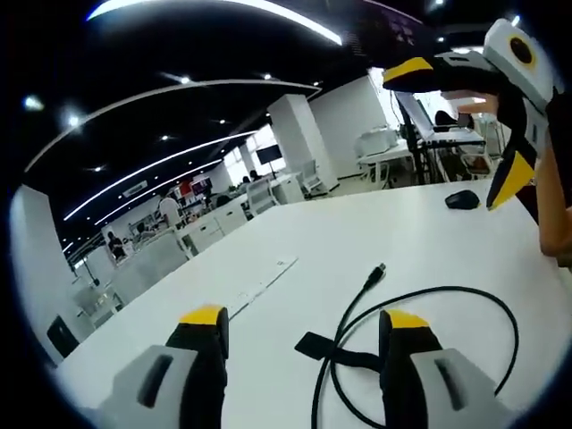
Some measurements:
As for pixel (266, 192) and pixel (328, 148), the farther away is pixel (328, 148).
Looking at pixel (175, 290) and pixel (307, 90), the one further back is pixel (307, 90).
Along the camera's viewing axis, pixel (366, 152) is 2.12m out.
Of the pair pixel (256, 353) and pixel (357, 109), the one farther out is pixel (357, 109).
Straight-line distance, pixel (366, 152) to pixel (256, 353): 2.34m.
